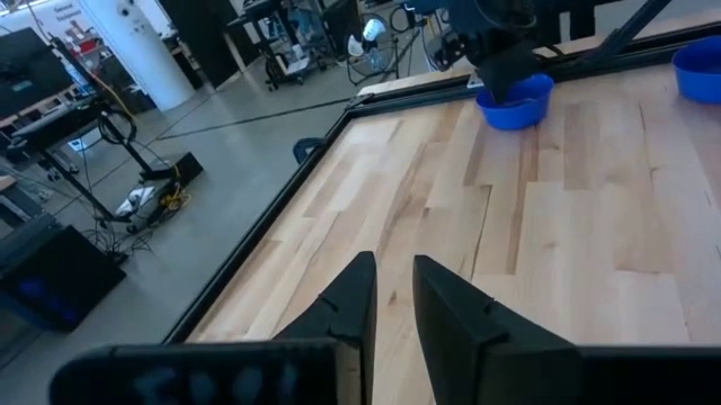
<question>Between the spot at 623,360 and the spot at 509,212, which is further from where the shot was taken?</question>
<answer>the spot at 509,212</answer>
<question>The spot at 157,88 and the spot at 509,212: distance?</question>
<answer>~563 cm</answer>
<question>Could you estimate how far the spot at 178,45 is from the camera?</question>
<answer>~507 cm</answer>
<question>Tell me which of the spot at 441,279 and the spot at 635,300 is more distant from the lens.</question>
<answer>the spot at 635,300</answer>
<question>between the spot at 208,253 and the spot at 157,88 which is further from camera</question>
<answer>the spot at 157,88</answer>
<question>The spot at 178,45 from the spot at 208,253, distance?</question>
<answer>~406 cm</answer>
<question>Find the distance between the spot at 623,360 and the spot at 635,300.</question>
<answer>~35 cm</answer>
